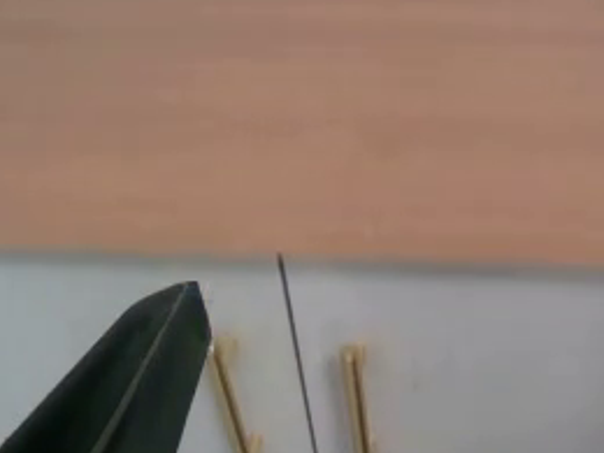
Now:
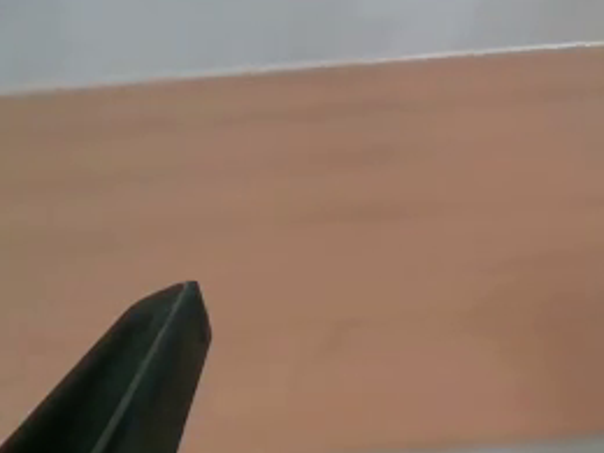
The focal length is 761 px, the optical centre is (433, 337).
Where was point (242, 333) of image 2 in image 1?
[285, 125]
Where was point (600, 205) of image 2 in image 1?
out of view
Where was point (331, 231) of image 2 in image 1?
[405, 45]
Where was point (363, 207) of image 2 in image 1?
[446, 29]
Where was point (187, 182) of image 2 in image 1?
out of view
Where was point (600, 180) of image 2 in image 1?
out of view
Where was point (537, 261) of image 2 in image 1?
out of view
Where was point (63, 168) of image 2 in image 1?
out of view
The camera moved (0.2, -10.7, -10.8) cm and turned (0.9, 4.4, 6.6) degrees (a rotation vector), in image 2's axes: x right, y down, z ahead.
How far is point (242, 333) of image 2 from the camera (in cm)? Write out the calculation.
Same point in image 1: (285, 125)
Lens distortion: small
Without the rotation = (285, 125) rotated by (-0.9, -4.4, -6.6) degrees = (201, 156)
Parallax in y = 156 − 333 = -177 px
Pixels from centre = 156 − 337 = -181 px
Depth = (focal length × move down − pixels from centre × move ahead) / parallax = (761 × (-10.7) − (-181) × (-10.8)) / (-177) = (-8142.7 − 1954.8) / (-177) = -10097.5 / (-177) = 57.0 cm
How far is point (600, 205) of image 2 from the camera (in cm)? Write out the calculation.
Same point in image 1: out of view, so can't triangulate
Estimated depth ≈ 68.1 cm
